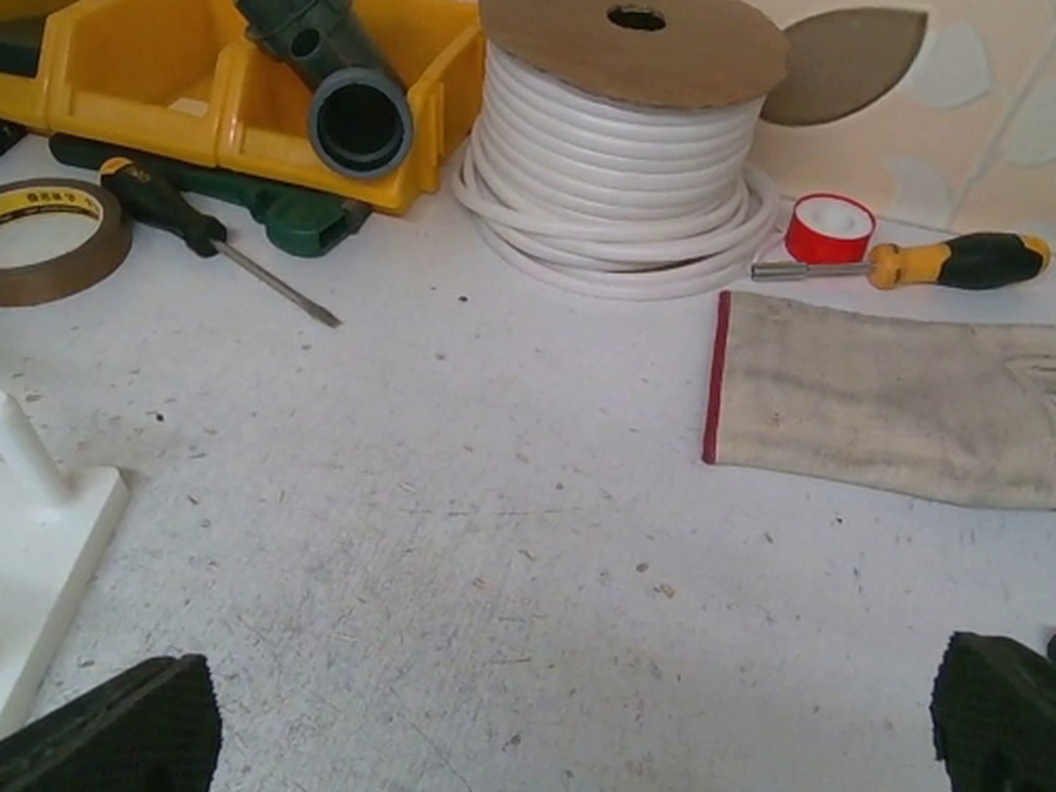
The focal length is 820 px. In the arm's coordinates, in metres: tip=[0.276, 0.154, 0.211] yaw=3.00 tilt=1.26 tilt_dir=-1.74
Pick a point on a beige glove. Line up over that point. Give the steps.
Beige glove: pixel (939, 408)
Spot straight below the gripper: below the picture
Error right in the picture ≈ 0.193 m
Error up in the picture ≈ 0.237 m
Picture right, in the arm's axes = (cos(yaw), sin(yaw)) = (cos(3.00), sin(3.00)) = (-0.990, 0.141)
Picture up, in the arm's axes = (-sin(yaw), cos(yaw)) = (-0.141, -0.990)
Move = error right × picture right + error up × picture up = 0.193 × (-0.990, 0.141) + 0.237 × (-0.141, -0.990) = (-0.224, -0.207) m
Target = tip + move = (0.276, 0.154) + (-0.224, -0.207) = (0.052, -0.053) m
Length of the move = √((-0.224)² + (-0.207)²) = 0.305 m
Lined up before moving (within 0.02 m)? 0.305 ≥ 0.02, so no
